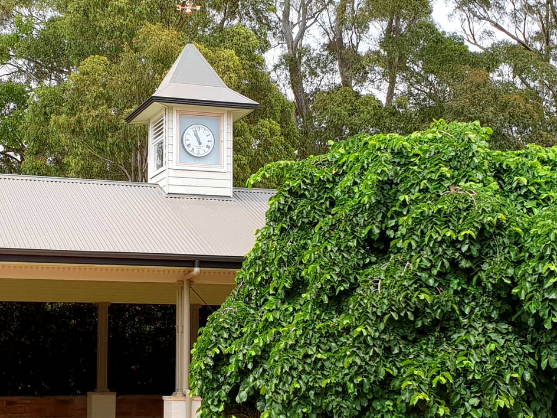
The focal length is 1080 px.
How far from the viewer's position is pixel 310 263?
39.6 ft

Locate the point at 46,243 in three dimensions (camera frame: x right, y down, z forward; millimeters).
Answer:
(-3258, 485, 15042)

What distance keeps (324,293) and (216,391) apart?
1.96m

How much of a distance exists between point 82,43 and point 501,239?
2021 cm

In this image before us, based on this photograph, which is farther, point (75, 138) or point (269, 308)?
point (75, 138)

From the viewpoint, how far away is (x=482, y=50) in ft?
118

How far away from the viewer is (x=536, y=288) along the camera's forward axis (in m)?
11.0

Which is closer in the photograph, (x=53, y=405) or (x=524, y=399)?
(x=524, y=399)

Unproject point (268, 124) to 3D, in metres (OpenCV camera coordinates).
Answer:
(-0.26, -2.15, 27.60)

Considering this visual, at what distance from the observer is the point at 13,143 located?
3079cm

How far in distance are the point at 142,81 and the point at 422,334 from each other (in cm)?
1767

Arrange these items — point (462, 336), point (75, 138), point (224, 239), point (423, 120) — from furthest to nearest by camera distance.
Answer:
1. point (423, 120)
2. point (75, 138)
3. point (224, 239)
4. point (462, 336)

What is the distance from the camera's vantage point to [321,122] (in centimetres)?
3250

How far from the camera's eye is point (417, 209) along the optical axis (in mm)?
11383

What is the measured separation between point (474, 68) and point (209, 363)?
22.7 m

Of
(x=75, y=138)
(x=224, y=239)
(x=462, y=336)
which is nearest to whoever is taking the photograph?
(x=462, y=336)

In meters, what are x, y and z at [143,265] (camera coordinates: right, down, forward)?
(-1.94, 0.81, 15.41)

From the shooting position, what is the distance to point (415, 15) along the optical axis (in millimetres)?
34689

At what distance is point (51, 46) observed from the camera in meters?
31.4

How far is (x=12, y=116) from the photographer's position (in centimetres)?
3083

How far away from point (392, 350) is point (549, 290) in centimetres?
165

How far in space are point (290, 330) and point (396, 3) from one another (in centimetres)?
2425
